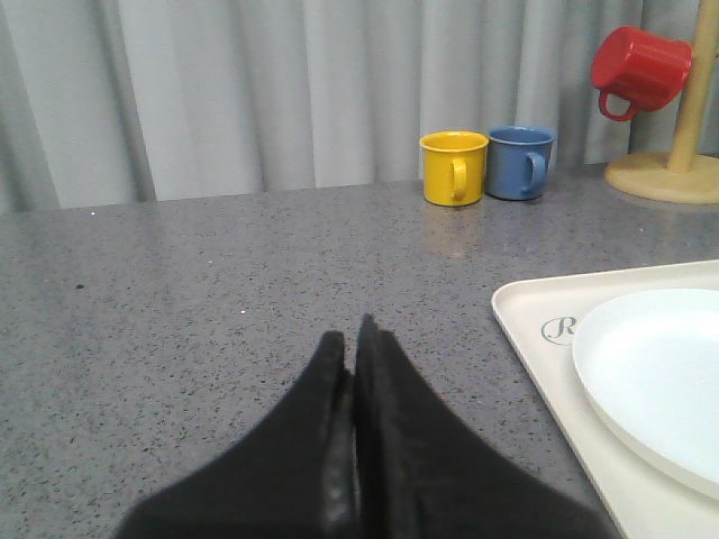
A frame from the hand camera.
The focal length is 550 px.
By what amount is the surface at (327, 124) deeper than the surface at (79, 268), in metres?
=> About 0.14 metres further away.
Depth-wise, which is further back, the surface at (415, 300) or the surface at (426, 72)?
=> I'd go with the surface at (426, 72).
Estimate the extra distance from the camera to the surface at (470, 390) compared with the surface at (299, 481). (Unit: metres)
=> Close to 0.29 metres.
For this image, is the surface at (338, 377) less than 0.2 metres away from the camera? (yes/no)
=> yes
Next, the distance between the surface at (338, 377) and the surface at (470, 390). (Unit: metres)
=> About 0.28 metres.
